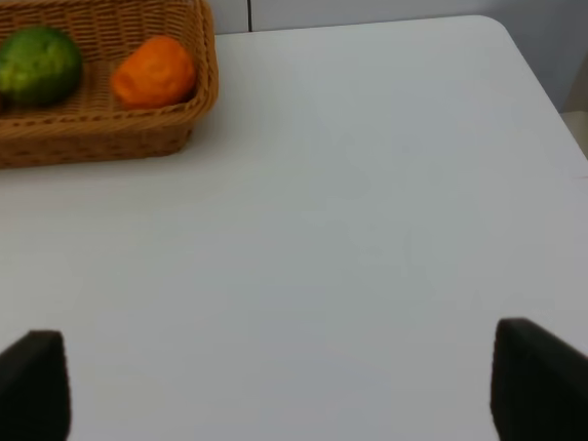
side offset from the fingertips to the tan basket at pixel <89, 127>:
left: 13.4 cm
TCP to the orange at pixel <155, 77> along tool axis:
41.6 cm
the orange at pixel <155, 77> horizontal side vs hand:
left
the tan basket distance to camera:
48.6 cm
